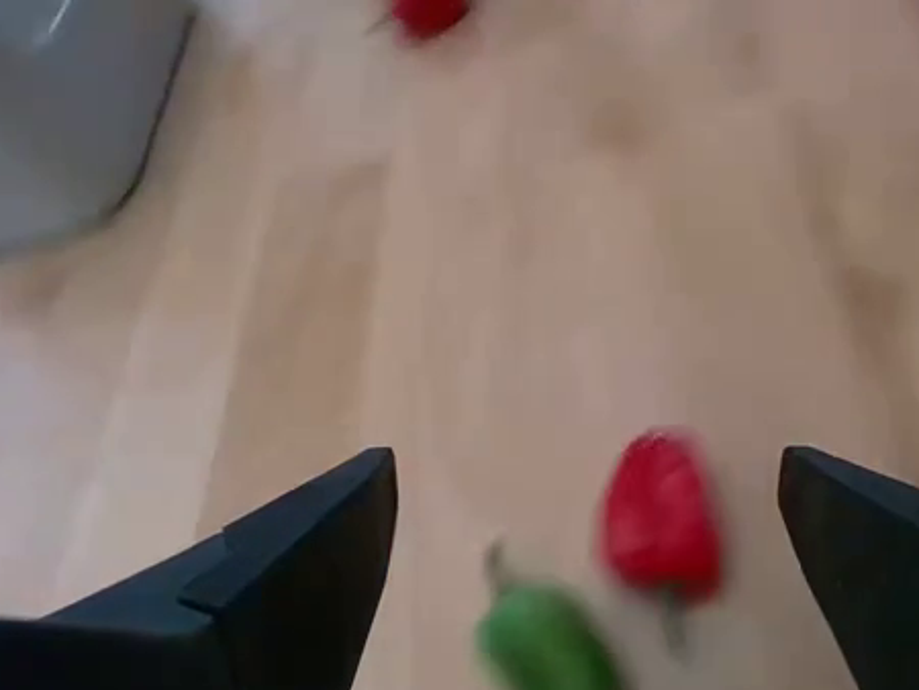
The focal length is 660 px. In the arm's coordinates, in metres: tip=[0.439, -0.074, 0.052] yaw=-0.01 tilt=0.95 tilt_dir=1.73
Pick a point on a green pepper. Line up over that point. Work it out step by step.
Green pepper: at (544, 646)
Where the gripper would land: (617, 561)
Gap right in the image ≈ -0.016 m
Gap up in the image ≈ -0.016 m
Image right, in the arm's axes = (cos(yaw), sin(yaw)) = (cos(-0.01), sin(-0.01)) = (1.000, -0.010)
Image up, in the arm's axes = (-sin(yaw), cos(yaw)) = (0.010, 1.000)
Move = gap right · image right + gap up · image up = -0.016 · (1.000, -0.010) + (-0.016) · (0.010, 1.000) = (-0.016, -0.016) m
Goal = tip + move = (0.439, -0.074) + (-0.016, -0.016) = (0.423, -0.090) m
Distance to move = √((-0.016)² + (-0.016)²) = 0.023 m
Lined up already (within 0.02 m)? 0.023 ≥ 0.02, so no
